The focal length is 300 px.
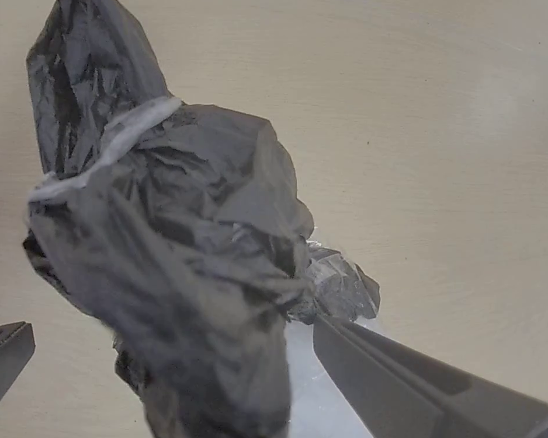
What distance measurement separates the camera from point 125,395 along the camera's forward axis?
14.1 centimetres

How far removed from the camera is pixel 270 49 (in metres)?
0.179

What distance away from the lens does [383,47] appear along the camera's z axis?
206 millimetres

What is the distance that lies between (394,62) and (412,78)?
17mm

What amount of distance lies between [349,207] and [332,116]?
56mm

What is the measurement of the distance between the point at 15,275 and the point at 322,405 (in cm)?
19.2

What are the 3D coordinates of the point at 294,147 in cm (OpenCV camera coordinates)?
(1.3, -4.1, 17.7)

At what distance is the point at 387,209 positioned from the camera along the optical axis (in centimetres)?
19.3

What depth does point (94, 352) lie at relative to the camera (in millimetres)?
138

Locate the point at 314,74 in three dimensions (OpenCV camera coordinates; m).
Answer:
(0.030, -0.090, 0.186)

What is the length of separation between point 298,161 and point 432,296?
0.126 m

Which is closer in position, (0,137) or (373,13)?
(0,137)

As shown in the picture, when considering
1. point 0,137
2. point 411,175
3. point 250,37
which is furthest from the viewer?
point 411,175

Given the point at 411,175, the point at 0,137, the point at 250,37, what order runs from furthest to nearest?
the point at 411,175 → the point at 250,37 → the point at 0,137

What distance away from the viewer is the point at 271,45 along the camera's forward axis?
0.179m

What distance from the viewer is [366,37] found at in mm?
202

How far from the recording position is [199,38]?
166mm

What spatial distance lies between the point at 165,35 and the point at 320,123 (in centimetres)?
11.2

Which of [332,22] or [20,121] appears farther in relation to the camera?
[332,22]

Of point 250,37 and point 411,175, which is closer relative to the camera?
point 250,37

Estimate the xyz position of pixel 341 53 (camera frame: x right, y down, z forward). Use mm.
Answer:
(51, -108, 194)

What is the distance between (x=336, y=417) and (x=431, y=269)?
10.7cm

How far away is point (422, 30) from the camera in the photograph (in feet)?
0.725
